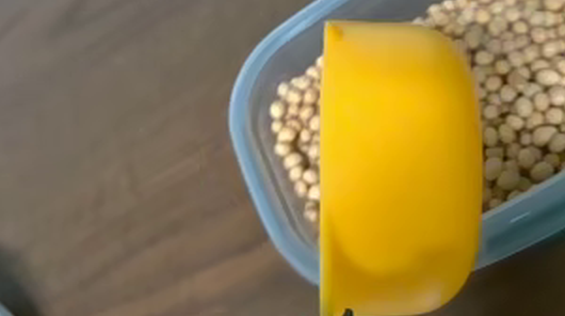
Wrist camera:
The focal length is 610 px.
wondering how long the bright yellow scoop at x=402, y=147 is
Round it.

2 in

